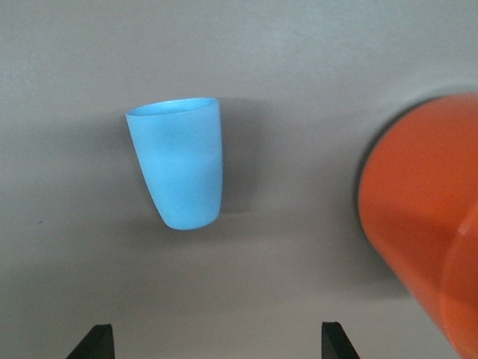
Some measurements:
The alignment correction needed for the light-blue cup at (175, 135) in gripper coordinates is 38 mm left and 97 mm up.
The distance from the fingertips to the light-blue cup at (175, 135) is 158 mm.
